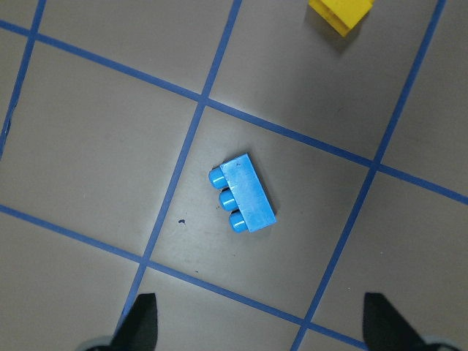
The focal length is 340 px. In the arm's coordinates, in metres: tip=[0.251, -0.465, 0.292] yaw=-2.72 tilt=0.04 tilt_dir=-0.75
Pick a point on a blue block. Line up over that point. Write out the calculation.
Blue block: at (244, 197)
Going straight down, the gripper lands at: (251, 206)
Error right in the picture ≈ -0.008 m
Error up in the picture ≈ 0.011 m
Picture right, in the arm's axes = (cos(yaw), sin(yaw)) = (cos(-2.72), sin(-2.72)) = (-0.912, -0.409)
Picture up, in the arm's axes = (-sin(yaw), cos(yaw)) = (0.409, -0.912)
Move = error right × picture right + error up × picture up = -0.008 × (-0.912, -0.409) + 0.011 × (0.409, -0.912) = (0.012, -0.007) m
Goal = tip + move = (0.251, -0.465) + (0.012, -0.007) = (0.263, -0.472) m
Distance to move = √(0.012² + (-0.007)²) = 0.014 m
Lined up already (within 0.02 m)? 0.014 < 0.02, so yes
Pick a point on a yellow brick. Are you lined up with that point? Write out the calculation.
Yellow brick: at (344, 14)
Going straight down, the gripper lands at: (251, 206)
Error right in the picture ≈ 0.114 m
Error up in the picture ≈ 0.227 m
Picture right, in the arm's axes = (cos(yaw), sin(yaw)) = (cos(-2.72), sin(-2.72)) = (-0.912, -0.409)
Picture up, in the arm's axes = (-sin(yaw), cos(yaw)) = (0.409, -0.912)
Move = error right × picture right + error up × picture up = 0.114 × (-0.912, -0.409) + 0.227 × (0.409, -0.912) = (-0.011, -0.254) m
Goal = tip + move = (0.251, -0.465) + (-0.011, -0.254) = (0.240, -0.719) m
Distance to move = √((-0.011)² + (-0.254)²) = 0.254 m
Lined up (within 0.02 m)? 0.254 ≥ 0.02, so no
